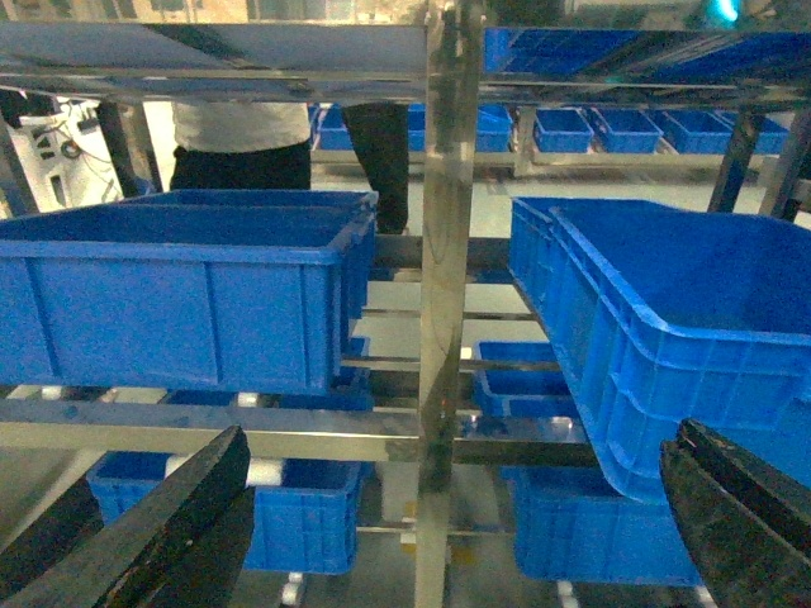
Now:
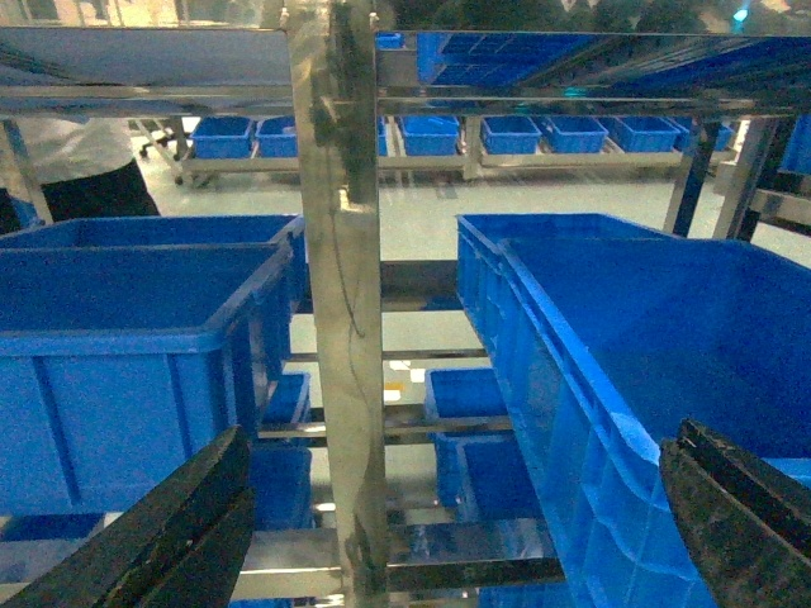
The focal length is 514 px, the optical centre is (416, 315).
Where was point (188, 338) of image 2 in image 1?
[317, 253]
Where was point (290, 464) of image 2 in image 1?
[355, 406]
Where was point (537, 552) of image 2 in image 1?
[573, 439]
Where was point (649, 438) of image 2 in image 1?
[658, 318]
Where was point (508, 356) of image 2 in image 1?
[554, 303]
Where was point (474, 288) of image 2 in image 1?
[525, 257]
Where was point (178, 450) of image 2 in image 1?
[298, 344]
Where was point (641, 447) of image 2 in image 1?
[653, 321]
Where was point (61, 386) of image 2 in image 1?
[220, 288]
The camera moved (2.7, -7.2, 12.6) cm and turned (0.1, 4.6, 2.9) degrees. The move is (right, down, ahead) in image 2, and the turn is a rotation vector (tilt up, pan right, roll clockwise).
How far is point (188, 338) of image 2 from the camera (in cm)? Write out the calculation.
Match in image 1: (317, 253)
Lens distortion: small
With the camera's turn undone = (317, 253) rotated by (-0.1, -4.6, -2.9) degrees = (270, 259)
Shift in x = 270 - 188 = 82 px
Pixels from centre = 270 - 416 = -146 px
Depth = (focal length × move right - pixels from centre × move ahead) / shift = (514 × 2.7 - (-146) × 12.6) / 82 = (1387.8 - (-1839.6)) / 82 = 3227.4 / 82 = 39.4 cm
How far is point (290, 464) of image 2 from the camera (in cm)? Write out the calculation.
Match in image 1: (355, 406)
Lens distortion: small
With the camera's turn undone = (355, 406) rotated by (-0.1, -4.6, -2.9) degrees = (317, 412)
Shift in y = 412 - 464 = -52 px
Pixels from centre = 412 - 315 = 97 px
Depth = (focal length × move down - pixels from centre × move ahead) / shift = (514 × (-7.2) - 97 × 12.6) / (-52) = (-3700.8 - 1222.2) / (-52) = -4923 / (-52) = 94.7 cm
